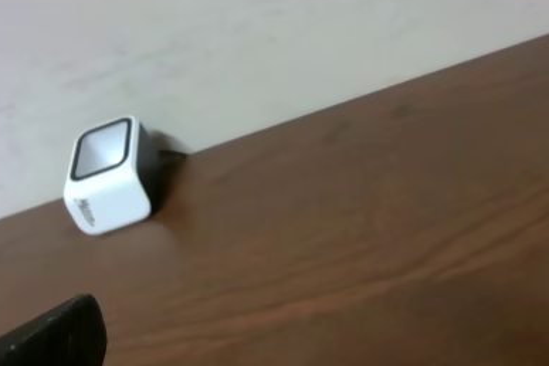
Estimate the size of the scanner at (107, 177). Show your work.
Physical size: about 11.7 cm
Edges: (63, 195), (159, 158)
Apparent size = sqrt((159 - 63)^2 + (195 - 158)^2) = 103 px
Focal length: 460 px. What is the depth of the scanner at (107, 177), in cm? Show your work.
Depth = focal length * physical size / apparent size = 460 * 11.7 / 103 = 52.3 cm
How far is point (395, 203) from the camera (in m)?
0.388
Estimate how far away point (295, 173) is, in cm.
48.2
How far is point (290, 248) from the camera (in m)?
0.385
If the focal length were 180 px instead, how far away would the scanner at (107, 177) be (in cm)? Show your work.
Depth = focal length * physical size / apparent size = 180 * 11.7 / 103 = 20.4 cm
